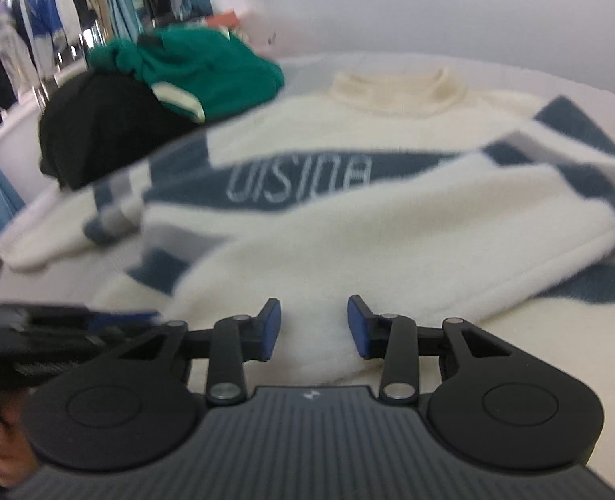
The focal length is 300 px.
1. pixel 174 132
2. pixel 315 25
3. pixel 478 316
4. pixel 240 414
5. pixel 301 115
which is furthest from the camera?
pixel 315 25

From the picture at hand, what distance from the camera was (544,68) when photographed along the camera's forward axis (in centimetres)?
88.1

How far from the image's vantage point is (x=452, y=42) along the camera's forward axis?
1100 millimetres

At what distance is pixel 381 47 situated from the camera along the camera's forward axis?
1.332 metres

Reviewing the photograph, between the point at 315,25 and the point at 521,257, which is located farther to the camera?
the point at 315,25

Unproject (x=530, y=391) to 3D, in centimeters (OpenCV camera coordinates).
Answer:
(5.0, 3.3, 4.7)

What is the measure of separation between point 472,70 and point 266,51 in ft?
5.449

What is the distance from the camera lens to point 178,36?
1.313 ft

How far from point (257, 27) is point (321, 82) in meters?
1.605

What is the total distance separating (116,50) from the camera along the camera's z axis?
0.359 metres

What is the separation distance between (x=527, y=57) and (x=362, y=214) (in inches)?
61.51

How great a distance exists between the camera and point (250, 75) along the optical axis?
48.0 cm

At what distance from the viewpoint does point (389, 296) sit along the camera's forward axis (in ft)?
0.446

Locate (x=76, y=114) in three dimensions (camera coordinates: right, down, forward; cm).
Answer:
(-44.3, -25.0, 39.3)

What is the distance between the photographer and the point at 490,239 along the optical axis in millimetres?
139

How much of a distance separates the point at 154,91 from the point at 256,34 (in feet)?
5.516

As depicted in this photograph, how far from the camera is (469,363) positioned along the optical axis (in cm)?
6.3

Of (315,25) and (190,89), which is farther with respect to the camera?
(315,25)

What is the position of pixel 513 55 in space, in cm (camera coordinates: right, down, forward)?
(100.2, -93.5, 94.8)

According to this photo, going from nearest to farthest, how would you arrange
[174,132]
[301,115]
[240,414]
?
1. [240,414]
2. [301,115]
3. [174,132]

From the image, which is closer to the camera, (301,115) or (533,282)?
(533,282)

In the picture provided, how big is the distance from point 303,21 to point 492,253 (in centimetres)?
188.7
